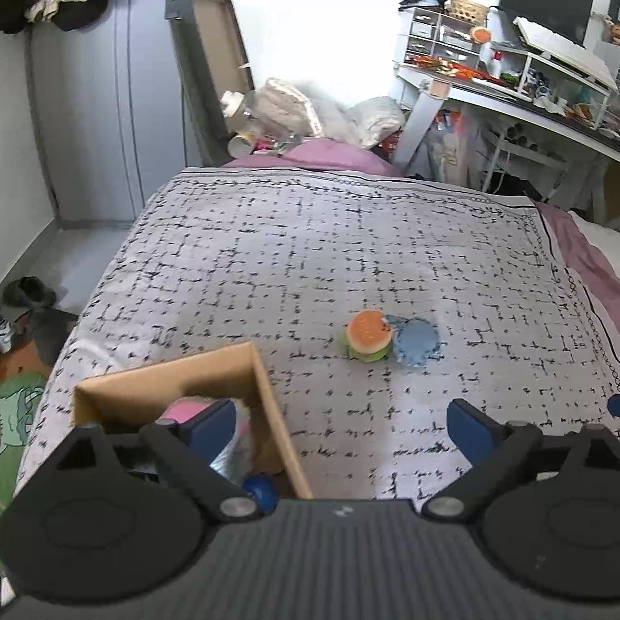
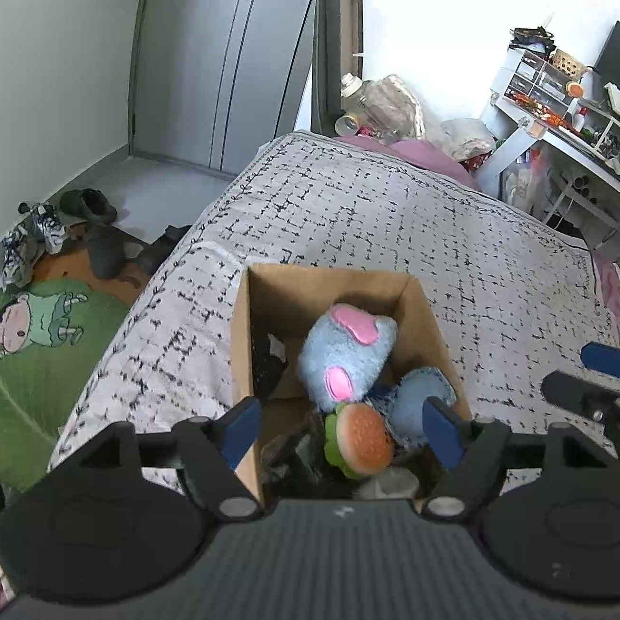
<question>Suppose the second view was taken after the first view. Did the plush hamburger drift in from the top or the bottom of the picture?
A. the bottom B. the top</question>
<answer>B.</answer>
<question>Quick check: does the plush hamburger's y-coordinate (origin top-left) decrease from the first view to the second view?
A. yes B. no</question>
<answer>B.</answer>
